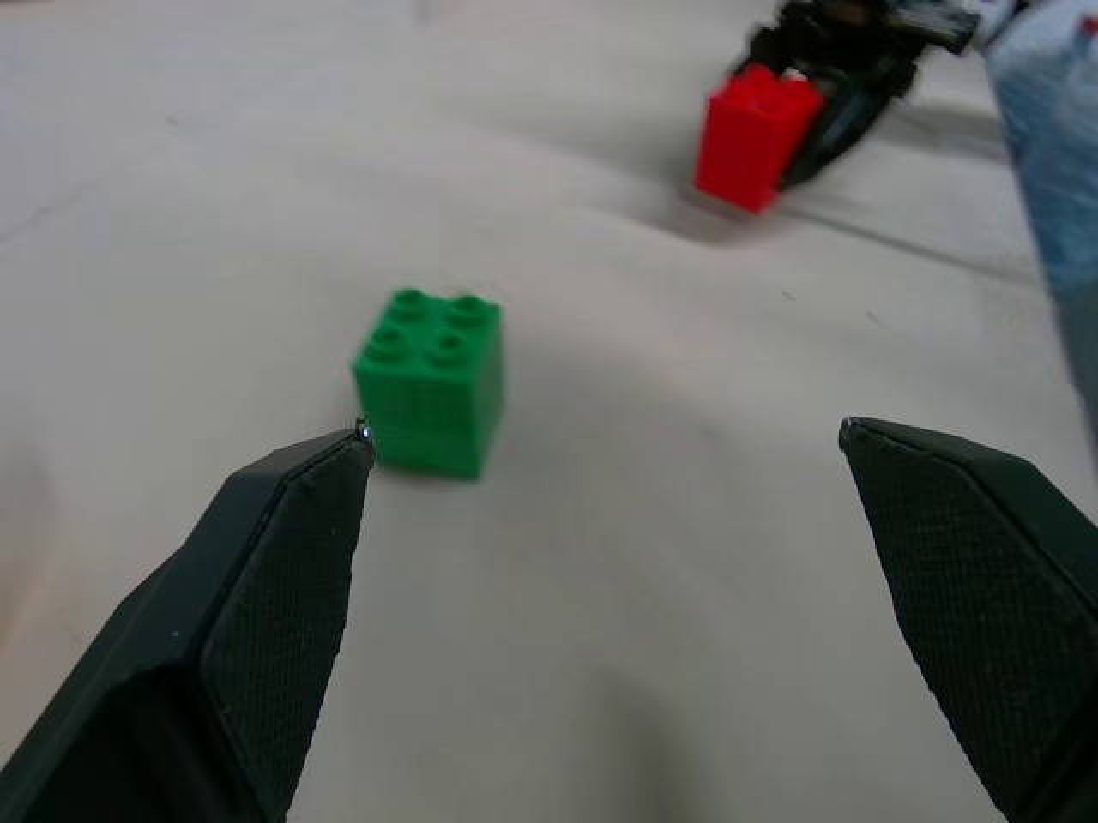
Q: Could a parallel gripper set to 1 inch close around the red cube at (755,139)?
(A) Yes
(B) No
A: B
Q: What's the camera depth reading for the green cube at (431,383)?
(A) 1.4 inches
(B) 2.3 inches
(C) 3.8 inches
(D) 6.2 inches
A: D
Q: In three-dimensional space, how far apart are the green cube at (431,383) and the red cube at (755,139)?
(A) 6.4 inches
(B) 19.0 inches
(C) 11.0 inches
A: A
